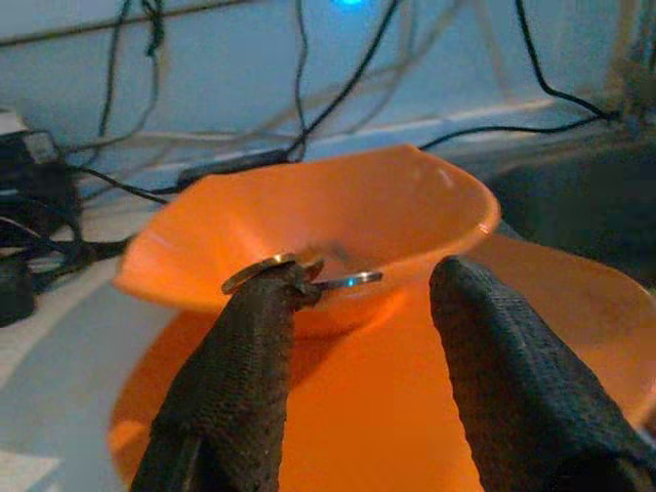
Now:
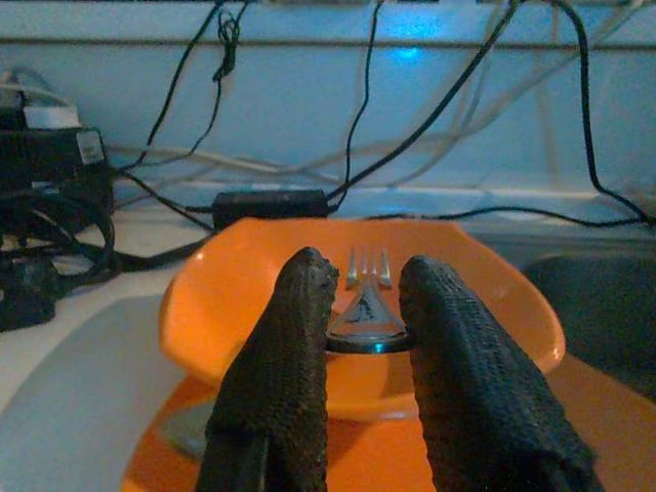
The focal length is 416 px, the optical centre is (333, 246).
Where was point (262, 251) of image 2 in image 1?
[222, 205]
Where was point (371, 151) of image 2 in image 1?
[322, 97]
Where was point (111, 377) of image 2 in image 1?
[98, 349]
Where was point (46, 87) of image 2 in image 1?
out of view
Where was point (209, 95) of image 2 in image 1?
[147, 72]
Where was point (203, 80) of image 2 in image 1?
[139, 59]
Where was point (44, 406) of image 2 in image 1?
[39, 384]
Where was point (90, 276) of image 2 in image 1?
[65, 266]
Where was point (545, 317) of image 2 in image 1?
[486, 199]
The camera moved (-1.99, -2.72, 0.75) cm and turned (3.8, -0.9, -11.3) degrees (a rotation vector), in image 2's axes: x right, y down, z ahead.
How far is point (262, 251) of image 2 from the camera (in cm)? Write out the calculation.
In image 1: (222, 205)
Lens distortion: small
Without the rotation = (222, 205) rotated by (-3.8, 0.9, 11.3) degrees = (237, 213)
Parallax in y = 213 - 251 = -38 px
Pixels from centre = 213 - 246 = -33 px
Depth = (focal length * move down - pixels from centre * move ahead) / parallax = (416 * (-2.72) - (-33) * 0.75) / (-38) = (-1131.52 - (-24.75)) / (-38) = -1106.77 / (-38) = 29.1 cm
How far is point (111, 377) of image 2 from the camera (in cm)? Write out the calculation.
In image 1: (98, 349)
Lens distortion: small
Without the rotation = (98, 349) rotated by (-3.8, 0.9, 11.3) degrees = (85, 329)
Parallax in y = 329 - 377 = -48 px
Pixels from centre = 329 - 246 = 83 px
Depth = (focal length * move down - pixels from centre * move ahead) / parallax = (416 * (-2.72) - 83 * 0.75) / (-48) = (-1131.52 - 62.25) / (-48) = -1193.77 / (-48) = 24.9 cm
